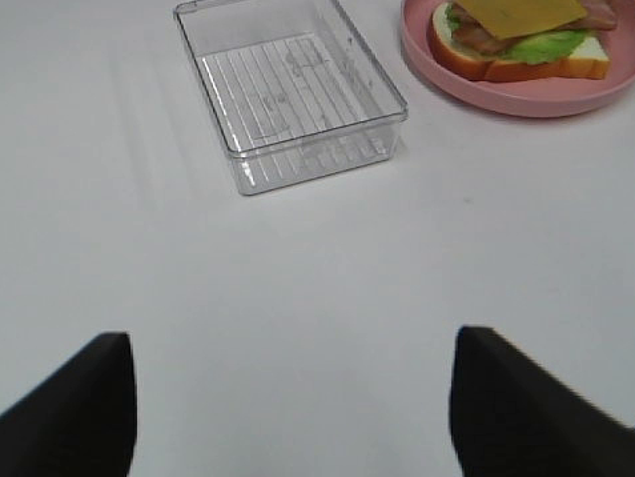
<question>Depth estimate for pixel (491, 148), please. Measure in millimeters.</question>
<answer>507 millimeters</answer>
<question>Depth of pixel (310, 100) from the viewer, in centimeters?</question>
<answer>54 centimeters</answer>
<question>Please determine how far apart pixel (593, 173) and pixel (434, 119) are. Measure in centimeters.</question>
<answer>12 centimeters</answer>
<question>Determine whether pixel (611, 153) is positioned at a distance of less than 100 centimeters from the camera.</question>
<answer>Yep</answer>
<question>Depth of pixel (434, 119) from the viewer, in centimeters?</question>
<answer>53 centimeters</answer>
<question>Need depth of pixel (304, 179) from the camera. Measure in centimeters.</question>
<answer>48 centimeters</answer>
